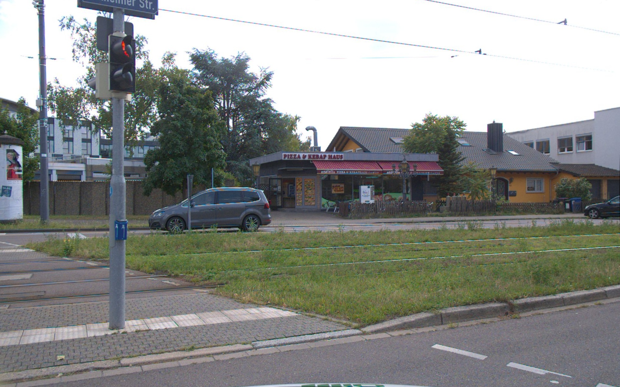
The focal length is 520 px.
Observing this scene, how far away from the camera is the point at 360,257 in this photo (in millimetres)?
11785

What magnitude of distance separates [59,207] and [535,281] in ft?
120

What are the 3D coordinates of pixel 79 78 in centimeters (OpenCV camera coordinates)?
(-1441, -655, 3194)

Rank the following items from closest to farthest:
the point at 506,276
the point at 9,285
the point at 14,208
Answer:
the point at 506,276, the point at 9,285, the point at 14,208

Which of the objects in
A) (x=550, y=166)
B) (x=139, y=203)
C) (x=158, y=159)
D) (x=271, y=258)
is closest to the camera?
(x=271, y=258)

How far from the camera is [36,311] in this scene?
6479 mm

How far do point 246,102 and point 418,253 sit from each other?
49.7m

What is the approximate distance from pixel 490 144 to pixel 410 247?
38.1m

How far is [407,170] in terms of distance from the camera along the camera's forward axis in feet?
119

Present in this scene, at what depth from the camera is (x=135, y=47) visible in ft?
17.7

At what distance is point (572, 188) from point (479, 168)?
28.2 ft

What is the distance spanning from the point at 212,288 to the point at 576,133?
56661 mm

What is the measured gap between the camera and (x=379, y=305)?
247 inches

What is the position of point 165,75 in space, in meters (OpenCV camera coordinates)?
(-9.40, -6.90, 32.84)

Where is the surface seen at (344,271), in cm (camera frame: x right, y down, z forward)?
(54, 142, 957)

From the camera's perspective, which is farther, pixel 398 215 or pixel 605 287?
pixel 398 215

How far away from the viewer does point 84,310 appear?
6.55m

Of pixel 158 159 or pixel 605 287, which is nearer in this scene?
pixel 605 287

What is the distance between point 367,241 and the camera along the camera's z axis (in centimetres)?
1519

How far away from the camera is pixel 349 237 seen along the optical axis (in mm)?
15630

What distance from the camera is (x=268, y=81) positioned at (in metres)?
64.4

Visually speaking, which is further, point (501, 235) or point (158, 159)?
point (158, 159)

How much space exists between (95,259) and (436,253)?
308 inches
